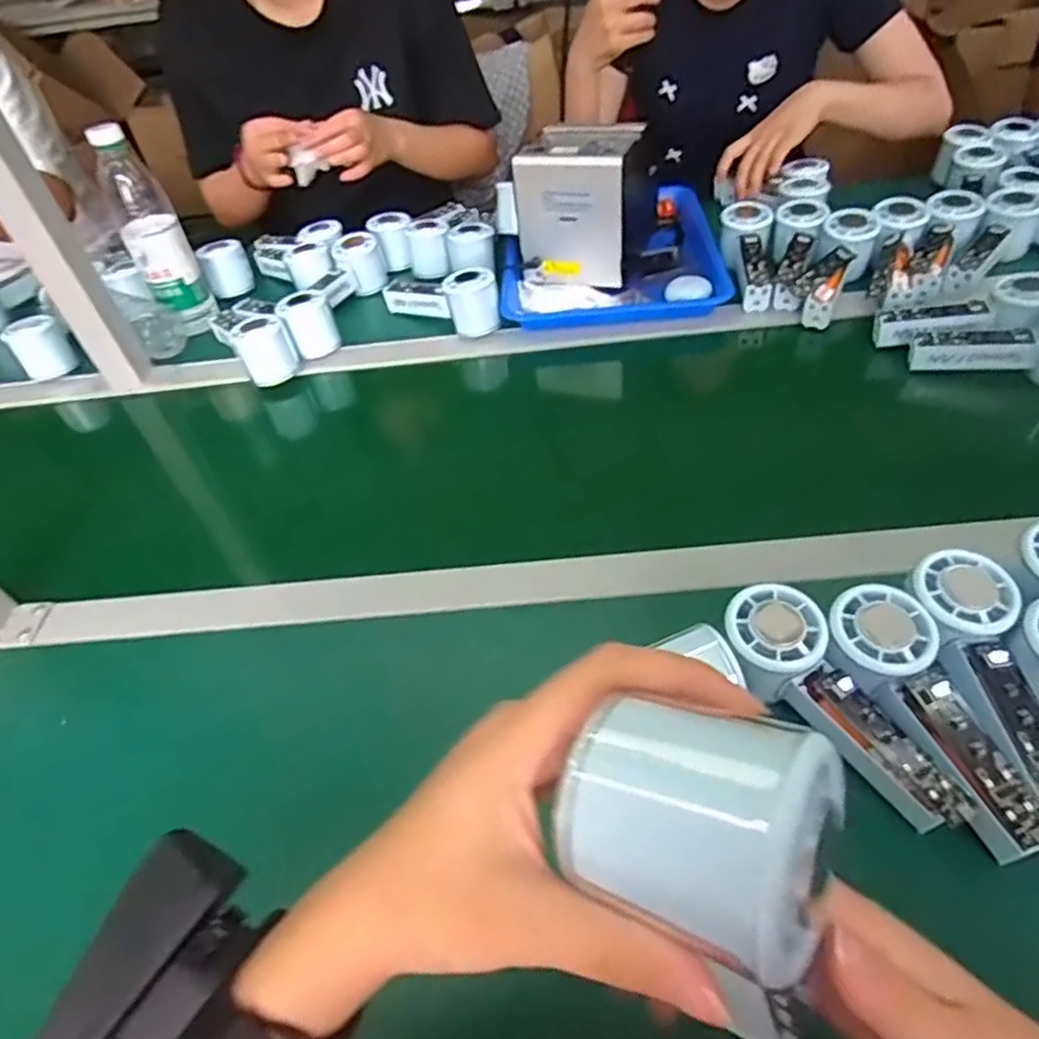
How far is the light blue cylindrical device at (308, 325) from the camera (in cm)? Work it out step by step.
Edges: (293, 292), (328, 356)
Actual span: about 8.3 cm
Span in the image = sqrt((328 - 293)^2 + (356 - 292)^2) = 73 px
Focal length: about 670 px
Distance = focal length * actual span / span in the image = 670 * 8.3 / 73 = 76.2 cm
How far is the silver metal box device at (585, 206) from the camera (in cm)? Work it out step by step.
Edges: (577, 126), (578, 284)
Actual span: about 18.4 cm
Span in the image = sqrt((578 - 577)^2 + (284 - 126)^2) = 158 px
Distance = focal length * actual span / span in the image = 670 * 18.4 / 158 = 78.0 cm
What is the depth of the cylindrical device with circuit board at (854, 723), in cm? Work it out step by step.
Edges: (741, 591), (925, 833)
Actual span: about 18.1 cm
Span in the image = sqrt((925 - 741)^2 + (833 - 591)^2) = 304 px
Distance = focal length * actual span / span in the image = 670 * 18.1 / 304 = 39.9 cm
